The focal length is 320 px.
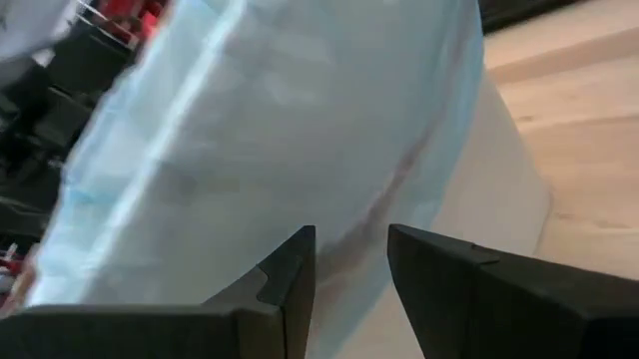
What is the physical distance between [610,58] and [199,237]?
367 mm

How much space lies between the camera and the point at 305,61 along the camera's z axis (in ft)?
0.315

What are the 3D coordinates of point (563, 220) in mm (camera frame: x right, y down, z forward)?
(195, 32, 258)

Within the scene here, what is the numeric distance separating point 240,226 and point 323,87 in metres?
0.051

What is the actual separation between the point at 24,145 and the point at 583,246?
527mm

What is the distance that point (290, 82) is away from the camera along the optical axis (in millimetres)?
95

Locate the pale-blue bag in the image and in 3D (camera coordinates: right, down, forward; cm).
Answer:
(250, 150), at (-2.1, -0.9, 9.5)

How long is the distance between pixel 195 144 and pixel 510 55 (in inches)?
15.22

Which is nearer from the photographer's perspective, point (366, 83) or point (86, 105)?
point (366, 83)

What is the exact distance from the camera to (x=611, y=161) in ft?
0.825

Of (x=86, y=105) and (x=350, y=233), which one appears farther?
(x=86, y=105)

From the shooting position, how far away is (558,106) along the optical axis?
0.974ft

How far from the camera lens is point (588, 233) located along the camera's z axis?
24.3cm

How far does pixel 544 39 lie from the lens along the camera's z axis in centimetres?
33.4

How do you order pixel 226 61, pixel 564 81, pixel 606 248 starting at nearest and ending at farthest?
pixel 226 61 < pixel 606 248 < pixel 564 81

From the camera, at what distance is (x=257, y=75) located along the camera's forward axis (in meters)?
0.090

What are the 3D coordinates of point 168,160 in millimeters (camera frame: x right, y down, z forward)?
(-40, -6, 84)

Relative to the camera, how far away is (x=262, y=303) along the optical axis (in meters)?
0.061
